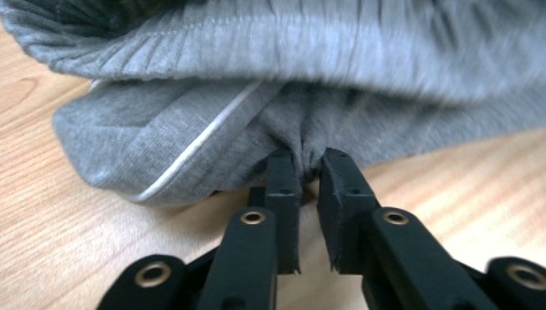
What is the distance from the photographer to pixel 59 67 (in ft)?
0.266

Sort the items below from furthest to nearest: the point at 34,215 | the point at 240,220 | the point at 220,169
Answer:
the point at 34,215, the point at 220,169, the point at 240,220

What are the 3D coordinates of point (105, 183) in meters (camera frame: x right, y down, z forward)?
(-0.043, 0.007, 0.075)

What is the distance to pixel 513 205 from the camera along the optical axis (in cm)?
11.0

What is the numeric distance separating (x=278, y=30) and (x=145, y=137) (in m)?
0.043

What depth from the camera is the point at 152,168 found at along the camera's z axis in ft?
0.248

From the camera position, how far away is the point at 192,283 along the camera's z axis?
0.062 metres

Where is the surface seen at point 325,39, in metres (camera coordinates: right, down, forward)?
(0.013, -0.029, 0.074)

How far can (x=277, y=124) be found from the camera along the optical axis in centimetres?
9.1

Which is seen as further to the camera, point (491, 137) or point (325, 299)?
point (491, 137)

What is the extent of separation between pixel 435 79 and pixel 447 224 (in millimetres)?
56

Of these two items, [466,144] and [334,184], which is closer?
[334,184]

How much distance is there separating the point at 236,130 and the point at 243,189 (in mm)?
25

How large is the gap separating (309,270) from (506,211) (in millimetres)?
80

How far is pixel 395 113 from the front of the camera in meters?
0.102

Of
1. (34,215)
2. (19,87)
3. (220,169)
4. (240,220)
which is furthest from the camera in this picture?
(19,87)

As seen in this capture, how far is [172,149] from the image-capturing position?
7.6 cm

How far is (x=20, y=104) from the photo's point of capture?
0.133m

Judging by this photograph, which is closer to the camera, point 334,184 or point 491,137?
point 334,184

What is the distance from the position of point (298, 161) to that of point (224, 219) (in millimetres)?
35

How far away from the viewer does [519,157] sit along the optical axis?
0.119 metres

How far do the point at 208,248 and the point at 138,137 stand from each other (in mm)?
49

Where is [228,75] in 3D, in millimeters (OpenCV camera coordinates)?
(-11, -20, 75)
